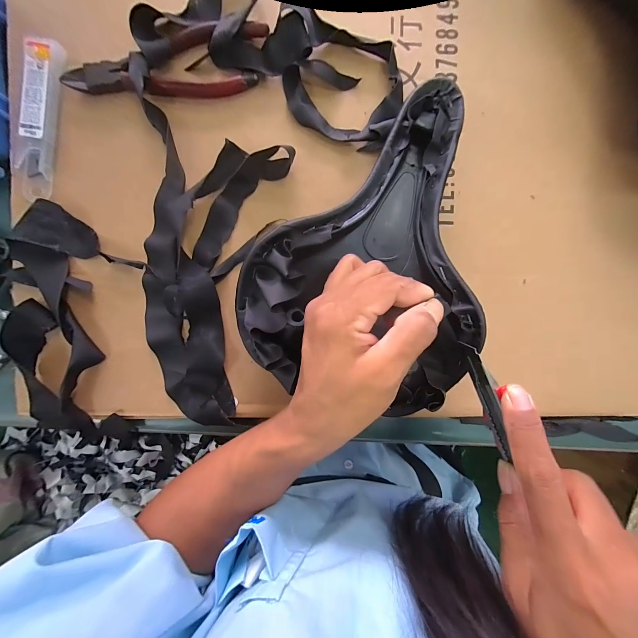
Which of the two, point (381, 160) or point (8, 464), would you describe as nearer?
point (381, 160)

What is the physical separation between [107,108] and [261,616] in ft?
1.223

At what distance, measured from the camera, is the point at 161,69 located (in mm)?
233

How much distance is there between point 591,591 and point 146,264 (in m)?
0.325

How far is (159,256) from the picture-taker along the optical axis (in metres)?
0.229

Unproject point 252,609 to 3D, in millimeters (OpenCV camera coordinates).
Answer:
(-35, 153, 143)

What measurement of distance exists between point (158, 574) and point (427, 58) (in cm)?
42.2

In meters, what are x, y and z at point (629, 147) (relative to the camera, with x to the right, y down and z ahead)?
(0.266, -0.147, 0.233)

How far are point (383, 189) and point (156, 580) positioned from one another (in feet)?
0.917

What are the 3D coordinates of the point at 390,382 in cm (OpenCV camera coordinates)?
(3.5, 3.2, 13.4)

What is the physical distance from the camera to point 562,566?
117 mm

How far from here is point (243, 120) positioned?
0.237 metres

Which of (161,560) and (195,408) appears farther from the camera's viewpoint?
(195,408)

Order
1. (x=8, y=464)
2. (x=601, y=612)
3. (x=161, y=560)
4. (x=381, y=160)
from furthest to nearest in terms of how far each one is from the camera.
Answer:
1. (x=8, y=464)
2. (x=381, y=160)
3. (x=161, y=560)
4. (x=601, y=612)

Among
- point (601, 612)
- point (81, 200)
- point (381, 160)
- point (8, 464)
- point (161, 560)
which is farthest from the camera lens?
point (8, 464)

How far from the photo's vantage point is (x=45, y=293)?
0.223 meters

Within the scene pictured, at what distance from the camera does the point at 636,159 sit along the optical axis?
234mm

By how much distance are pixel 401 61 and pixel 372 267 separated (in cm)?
21.3

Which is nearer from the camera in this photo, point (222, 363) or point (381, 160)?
point (381, 160)

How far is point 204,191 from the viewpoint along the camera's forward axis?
0.744 ft

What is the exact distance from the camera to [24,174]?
0.743 ft

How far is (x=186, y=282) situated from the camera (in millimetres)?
218

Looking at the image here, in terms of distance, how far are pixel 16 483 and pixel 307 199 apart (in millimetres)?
1232
